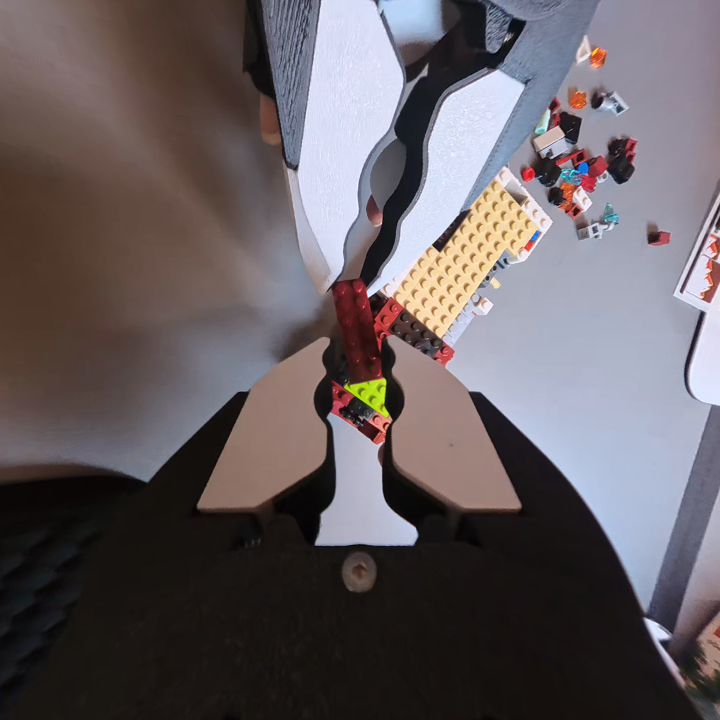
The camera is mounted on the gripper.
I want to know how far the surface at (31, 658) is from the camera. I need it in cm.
15.2 centimetres
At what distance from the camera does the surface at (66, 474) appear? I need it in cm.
16.3 centimetres
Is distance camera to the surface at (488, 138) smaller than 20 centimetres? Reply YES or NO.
YES
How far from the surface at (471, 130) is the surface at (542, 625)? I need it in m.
0.130 metres
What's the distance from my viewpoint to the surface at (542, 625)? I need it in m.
0.044 metres
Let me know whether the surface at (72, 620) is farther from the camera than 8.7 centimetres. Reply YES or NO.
NO
